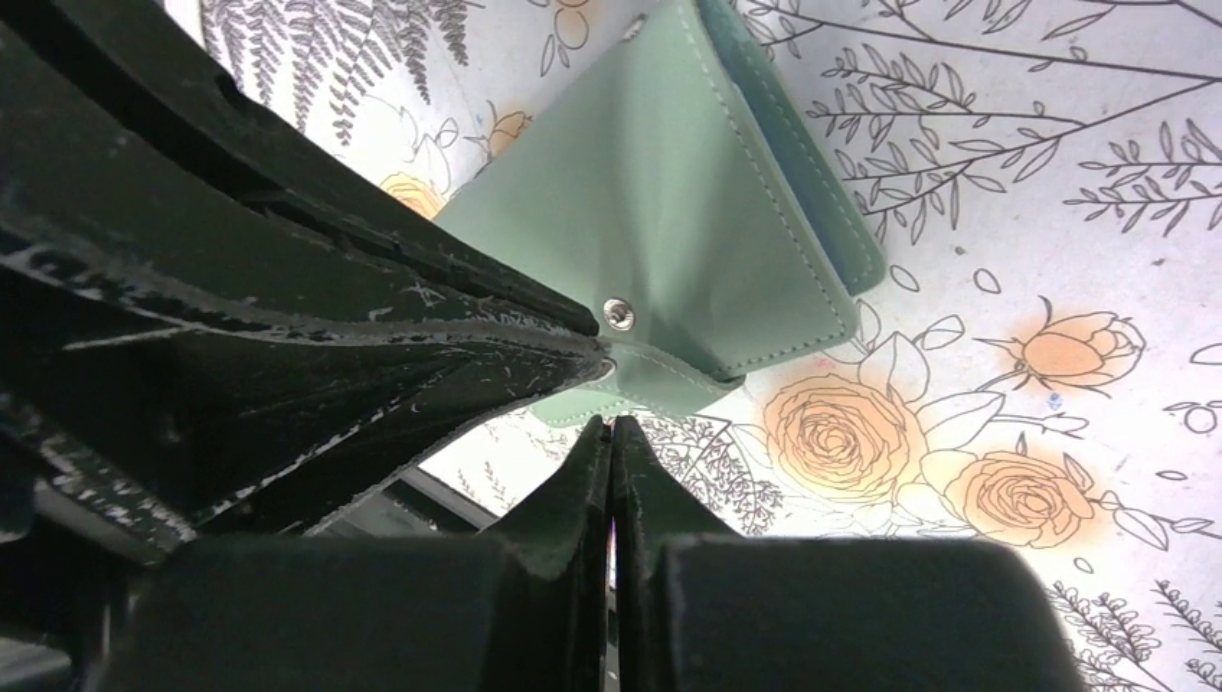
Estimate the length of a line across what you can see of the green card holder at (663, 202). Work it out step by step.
Real span ≈ 8.0 cm
Edge pixels: (565, 91), (739, 384)
Span in pixels = √((739 - 565)² + (384 - 91)²) = 341 px
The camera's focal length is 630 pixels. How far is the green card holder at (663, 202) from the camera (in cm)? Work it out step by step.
Distance = focal length · real span / span in pixels = 630 · 8.0 / 341 = 14.8 cm
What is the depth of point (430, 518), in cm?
29.3
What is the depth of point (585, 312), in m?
0.135
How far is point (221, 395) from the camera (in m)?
0.094
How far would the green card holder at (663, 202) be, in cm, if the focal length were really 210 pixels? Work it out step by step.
Distance = focal length · real span / span in pixels = 210 · 8.0 / 341 = 4.9 cm
